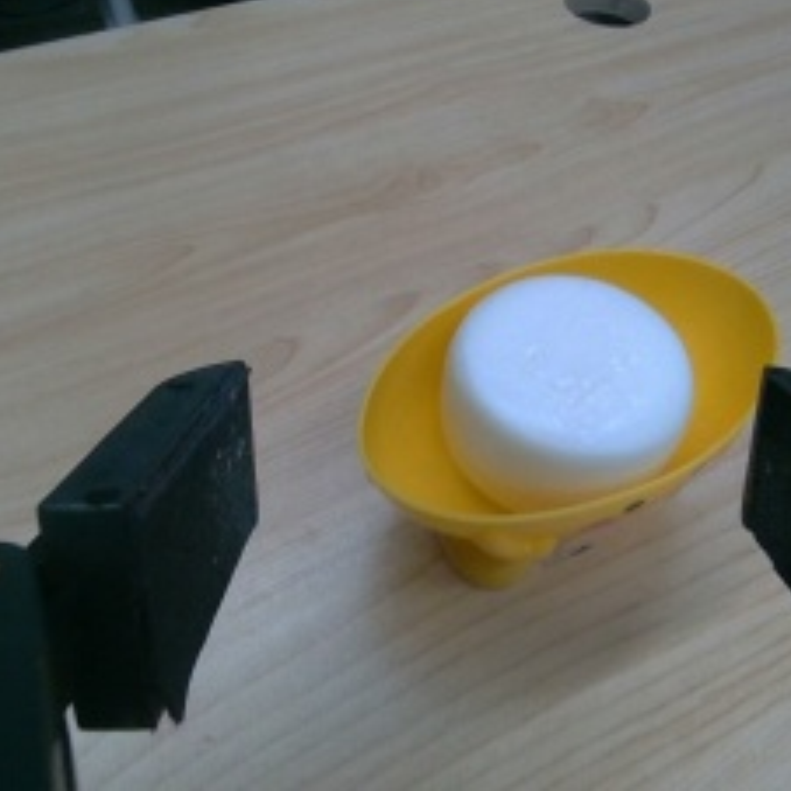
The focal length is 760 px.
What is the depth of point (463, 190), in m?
0.329
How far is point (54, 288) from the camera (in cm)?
28.5
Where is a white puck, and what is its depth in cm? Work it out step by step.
Position in the image: (568, 386)
Edges: (446, 390), (694, 390)
Apparent size = 694 - 446 = 248 px
Real size ≈ 6.3 cm
Depth = focal length * real size / apparent size = 760 * 6.3 / 248 = 19.3 cm
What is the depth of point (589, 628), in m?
0.217
